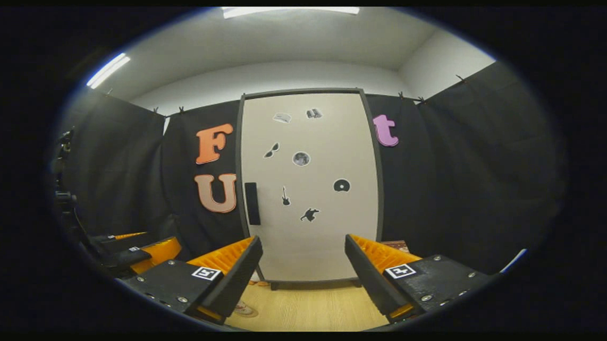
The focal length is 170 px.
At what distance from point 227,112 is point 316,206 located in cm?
110.1

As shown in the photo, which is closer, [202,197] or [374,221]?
[374,221]

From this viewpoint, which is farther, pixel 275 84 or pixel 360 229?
pixel 275 84

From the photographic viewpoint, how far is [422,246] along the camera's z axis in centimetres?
95.9

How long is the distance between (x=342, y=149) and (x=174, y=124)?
4.384 ft

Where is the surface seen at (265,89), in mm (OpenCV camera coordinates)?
(-393, -963, 1551)

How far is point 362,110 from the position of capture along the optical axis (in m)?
0.573

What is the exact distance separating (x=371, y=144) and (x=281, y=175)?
337 millimetres

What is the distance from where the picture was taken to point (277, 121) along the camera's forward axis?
22.79 inches

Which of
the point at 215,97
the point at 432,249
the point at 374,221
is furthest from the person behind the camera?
the point at 215,97

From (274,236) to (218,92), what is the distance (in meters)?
1.685

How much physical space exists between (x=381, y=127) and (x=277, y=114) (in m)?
0.867

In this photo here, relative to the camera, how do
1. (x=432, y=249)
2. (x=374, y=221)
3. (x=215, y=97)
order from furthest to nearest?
1. (x=215, y=97)
2. (x=432, y=249)
3. (x=374, y=221)

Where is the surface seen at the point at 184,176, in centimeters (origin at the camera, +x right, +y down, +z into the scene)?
(-86.1, 4.6, 100.2)

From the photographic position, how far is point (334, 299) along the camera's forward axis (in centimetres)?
51.0

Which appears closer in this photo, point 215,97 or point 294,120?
point 294,120

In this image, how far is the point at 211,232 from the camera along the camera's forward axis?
0.964 metres

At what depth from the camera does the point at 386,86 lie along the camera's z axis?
76.34 inches

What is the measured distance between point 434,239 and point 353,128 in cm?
117.9

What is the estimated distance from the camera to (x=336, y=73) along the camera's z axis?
1810 millimetres

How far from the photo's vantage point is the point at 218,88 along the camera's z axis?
1.444 m

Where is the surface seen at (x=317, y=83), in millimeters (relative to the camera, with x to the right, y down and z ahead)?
(159, -1132, 1704)

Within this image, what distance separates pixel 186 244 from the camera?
0.889 metres
